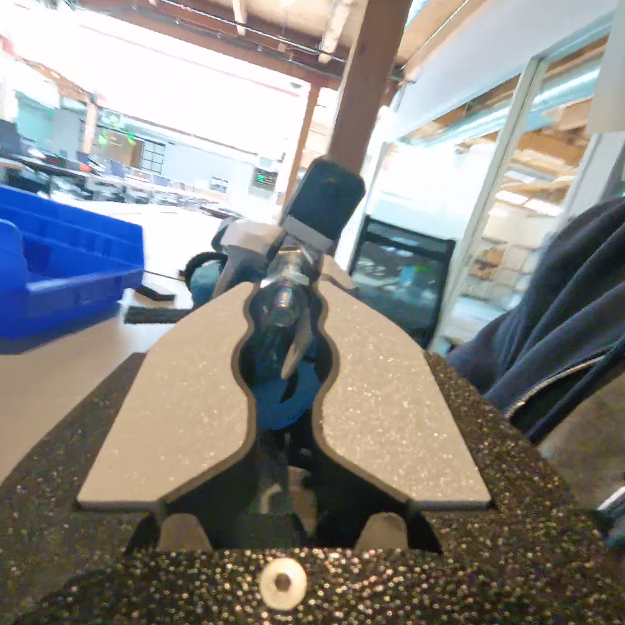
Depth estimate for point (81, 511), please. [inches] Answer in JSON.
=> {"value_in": 2.3}
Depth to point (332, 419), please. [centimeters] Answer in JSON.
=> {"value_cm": 7.6}
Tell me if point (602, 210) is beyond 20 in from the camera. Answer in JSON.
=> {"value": false}
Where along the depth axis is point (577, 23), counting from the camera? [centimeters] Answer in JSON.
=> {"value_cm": 248.1}
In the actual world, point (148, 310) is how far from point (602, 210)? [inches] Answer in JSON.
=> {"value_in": 13.8}
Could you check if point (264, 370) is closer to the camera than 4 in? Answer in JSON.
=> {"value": false}
